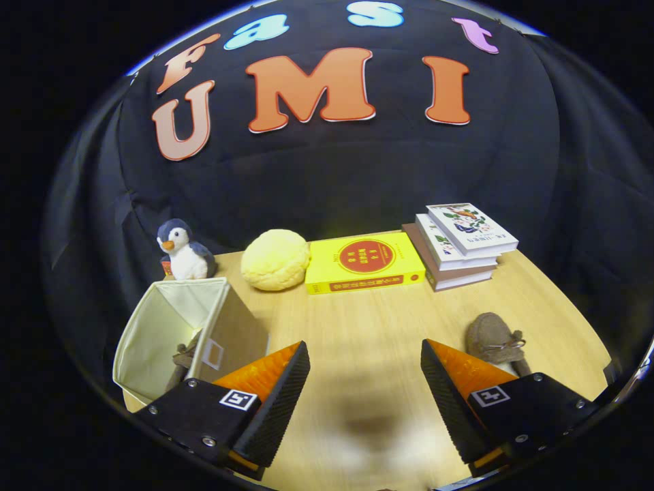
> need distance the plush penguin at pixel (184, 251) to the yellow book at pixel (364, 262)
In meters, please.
0.464
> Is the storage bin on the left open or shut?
Open at the top
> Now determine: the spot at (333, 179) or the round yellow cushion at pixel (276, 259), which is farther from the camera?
spot at (333, 179)
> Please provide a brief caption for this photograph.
Gripper facing a tabletop of assorted objects
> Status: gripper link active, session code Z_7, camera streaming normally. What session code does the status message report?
The status message reports the session code Z_7.
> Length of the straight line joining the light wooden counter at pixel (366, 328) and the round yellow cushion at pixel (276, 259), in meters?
0.231
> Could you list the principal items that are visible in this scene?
The scene contains a plush penguin, a round yellow plush object, a yellow book, a stack of books, a storage bin, brown shoes, gripper fingers and large letters on a dark backdrop.
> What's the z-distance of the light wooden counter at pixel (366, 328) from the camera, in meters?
0.370
